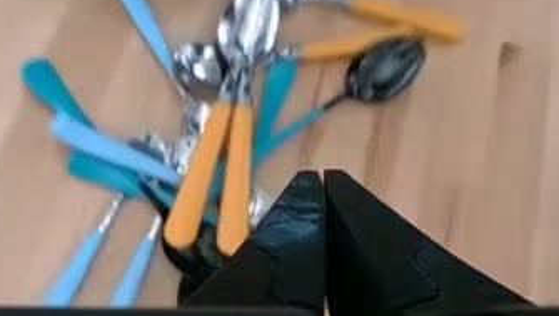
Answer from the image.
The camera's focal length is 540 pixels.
### If you measured straight from pixel column 556, row 109 to pixel column 314, row 14 with a ruler, what would you get? Roughly is fine.
21 cm

### If you measured straight from pixel column 466, row 112 to pixel column 474, row 286 with a ruler, what would you get? Roughly is fine.
38 cm

### If you measured straight from pixel column 274, row 30 to pixel column 351, row 152 with a ruler, what would you get? Roughly is fine.
10 cm

